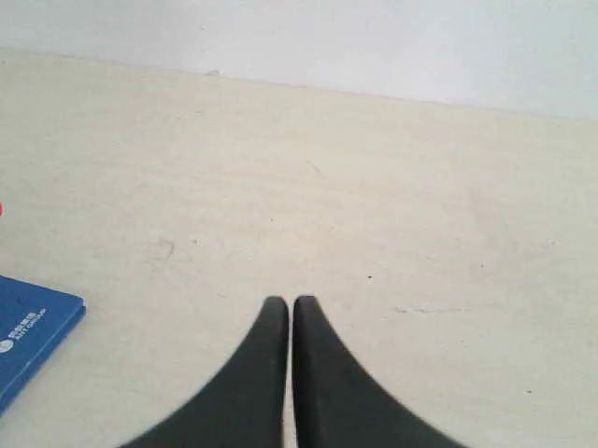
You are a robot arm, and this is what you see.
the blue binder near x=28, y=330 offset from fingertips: Left: 16.8 centimeters; down: 10.6 centimeters; forward: 14.7 centimeters
